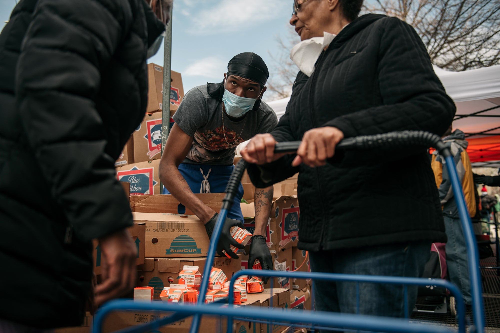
Ignore everything else; how wide is the black nitrile glove located at <260, 254>?
approx. 0.3 feet

What's the biggest dimension of the suncup box located at <174, 269>?
approx. 1.3 feet

